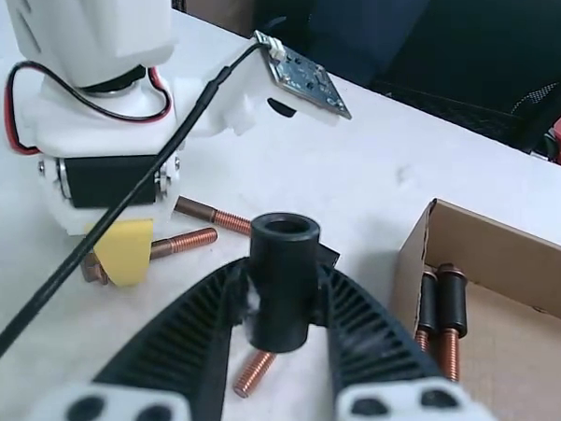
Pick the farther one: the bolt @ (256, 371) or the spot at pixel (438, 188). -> The spot at pixel (438, 188)
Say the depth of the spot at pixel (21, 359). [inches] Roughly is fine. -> Roughly 8 inches
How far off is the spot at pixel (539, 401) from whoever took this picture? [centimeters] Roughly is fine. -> Roughly 22 centimeters
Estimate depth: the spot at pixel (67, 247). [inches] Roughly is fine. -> Roughly 9 inches
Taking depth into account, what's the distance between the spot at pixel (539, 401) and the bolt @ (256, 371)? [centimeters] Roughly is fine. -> Roughly 16 centimeters
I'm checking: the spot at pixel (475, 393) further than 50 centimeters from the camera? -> No
